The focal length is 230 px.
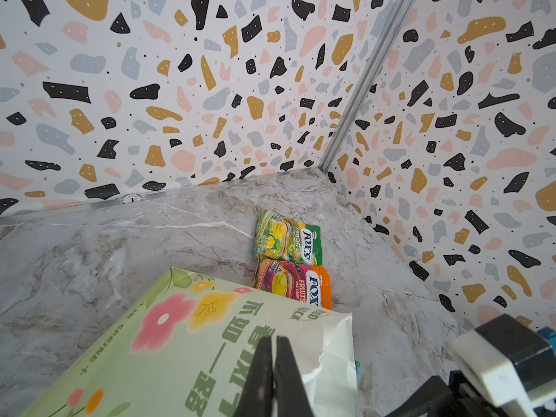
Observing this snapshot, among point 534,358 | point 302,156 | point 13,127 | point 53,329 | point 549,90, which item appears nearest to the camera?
point 534,358

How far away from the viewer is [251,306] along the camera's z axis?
19.2 cm

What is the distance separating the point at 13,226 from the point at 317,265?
561 mm

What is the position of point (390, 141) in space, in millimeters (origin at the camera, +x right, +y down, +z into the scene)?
(321, -177, 672)

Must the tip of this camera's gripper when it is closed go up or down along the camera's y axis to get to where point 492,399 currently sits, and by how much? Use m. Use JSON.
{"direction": "down", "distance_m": 0.058}

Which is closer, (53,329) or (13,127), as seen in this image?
(53,329)

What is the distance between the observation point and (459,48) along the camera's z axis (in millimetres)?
523

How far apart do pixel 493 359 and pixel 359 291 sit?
391mm

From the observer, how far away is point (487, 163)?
1.705 ft

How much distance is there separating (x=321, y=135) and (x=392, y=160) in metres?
0.223

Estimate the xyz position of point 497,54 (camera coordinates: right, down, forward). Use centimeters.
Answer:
(44.5, -29.3, 48.4)

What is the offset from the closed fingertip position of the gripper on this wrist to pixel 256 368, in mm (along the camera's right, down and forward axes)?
(-7, -5, -19)

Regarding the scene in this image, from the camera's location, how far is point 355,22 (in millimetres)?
543

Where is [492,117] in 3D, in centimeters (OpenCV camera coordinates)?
(45.7, -18.1, 50.3)

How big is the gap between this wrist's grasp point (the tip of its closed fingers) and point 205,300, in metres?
0.151

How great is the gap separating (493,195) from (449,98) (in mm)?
229

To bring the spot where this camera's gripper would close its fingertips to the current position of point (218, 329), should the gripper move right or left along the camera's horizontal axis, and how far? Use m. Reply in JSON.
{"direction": "left", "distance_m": 0.049}

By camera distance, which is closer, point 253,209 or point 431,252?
point 253,209

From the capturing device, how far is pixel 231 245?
49.9 centimetres

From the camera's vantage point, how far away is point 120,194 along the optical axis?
509 millimetres

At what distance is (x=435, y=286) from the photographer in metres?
0.640

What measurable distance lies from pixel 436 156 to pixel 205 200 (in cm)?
58.3

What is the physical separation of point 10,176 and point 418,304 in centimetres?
83.2

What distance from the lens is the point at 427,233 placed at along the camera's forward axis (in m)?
0.635

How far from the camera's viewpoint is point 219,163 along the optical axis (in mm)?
603

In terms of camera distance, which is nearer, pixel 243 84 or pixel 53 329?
pixel 53 329

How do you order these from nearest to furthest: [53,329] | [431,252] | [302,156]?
[53,329]
[431,252]
[302,156]
